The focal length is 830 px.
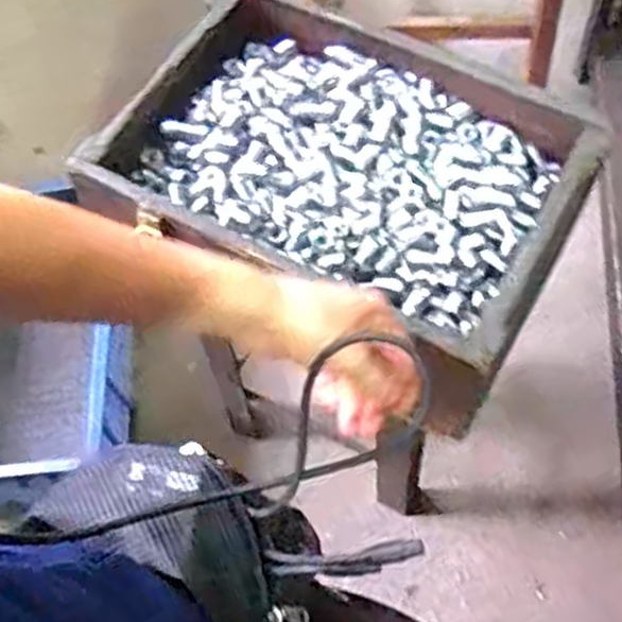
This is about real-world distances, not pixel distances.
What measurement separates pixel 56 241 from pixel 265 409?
601 millimetres

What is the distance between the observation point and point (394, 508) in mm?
1020

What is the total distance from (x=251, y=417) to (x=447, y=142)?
465 mm

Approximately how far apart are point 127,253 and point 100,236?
0.055ft

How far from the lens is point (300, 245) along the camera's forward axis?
61.3cm

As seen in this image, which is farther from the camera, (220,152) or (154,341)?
(154,341)

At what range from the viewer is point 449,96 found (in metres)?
0.677

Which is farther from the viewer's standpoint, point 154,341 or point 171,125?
point 154,341

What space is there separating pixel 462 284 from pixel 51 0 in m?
1.523

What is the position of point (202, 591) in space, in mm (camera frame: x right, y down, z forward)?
(-62, 161, 475)

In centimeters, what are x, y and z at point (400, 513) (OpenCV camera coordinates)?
(11.0, 24.7, 101.9)

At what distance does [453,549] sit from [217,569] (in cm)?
58.3

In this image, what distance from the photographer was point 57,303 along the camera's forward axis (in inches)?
16.98

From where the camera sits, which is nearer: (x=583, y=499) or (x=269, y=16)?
(x=269, y=16)

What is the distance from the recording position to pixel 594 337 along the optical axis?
1098 mm

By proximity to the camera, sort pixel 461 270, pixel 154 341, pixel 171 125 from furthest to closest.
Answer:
pixel 154 341, pixel 171 125, pixel 461 270

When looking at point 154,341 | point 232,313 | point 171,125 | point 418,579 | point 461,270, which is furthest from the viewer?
point 154,341

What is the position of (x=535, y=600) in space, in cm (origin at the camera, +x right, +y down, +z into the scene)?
(26.2, 33.8, 97.4)

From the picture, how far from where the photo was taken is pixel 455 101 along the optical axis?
26.48 inches

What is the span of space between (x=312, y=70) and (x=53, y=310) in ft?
1.220

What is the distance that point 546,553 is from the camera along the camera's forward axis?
0.994 metres

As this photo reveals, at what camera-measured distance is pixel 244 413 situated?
0.992 meters

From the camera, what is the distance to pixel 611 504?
100.1 centimetres
